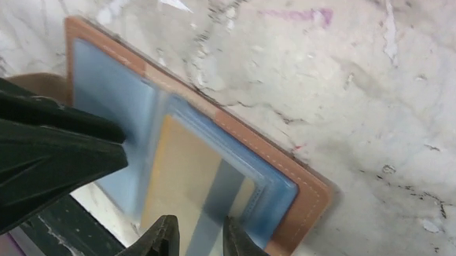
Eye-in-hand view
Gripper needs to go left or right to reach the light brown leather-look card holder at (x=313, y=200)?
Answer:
right
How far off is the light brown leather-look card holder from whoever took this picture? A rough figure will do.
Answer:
around 14 centimeters
